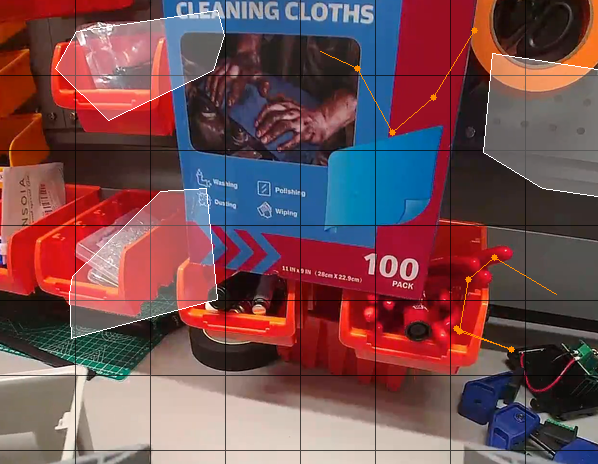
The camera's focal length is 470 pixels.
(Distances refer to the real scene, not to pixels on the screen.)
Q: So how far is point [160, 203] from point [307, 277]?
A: Estimated: 26.4 cm.
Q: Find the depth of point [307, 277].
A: Close to 34.4 cm.
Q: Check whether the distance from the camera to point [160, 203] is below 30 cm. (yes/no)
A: no
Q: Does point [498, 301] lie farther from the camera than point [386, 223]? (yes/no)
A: yes
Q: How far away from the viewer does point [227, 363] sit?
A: 48.7 cm.
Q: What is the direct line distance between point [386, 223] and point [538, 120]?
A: Somewhere around 22.1 cm.
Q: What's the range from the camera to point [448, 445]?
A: About 38.5 cm.
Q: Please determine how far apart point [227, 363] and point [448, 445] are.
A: Around 24.0 cm.
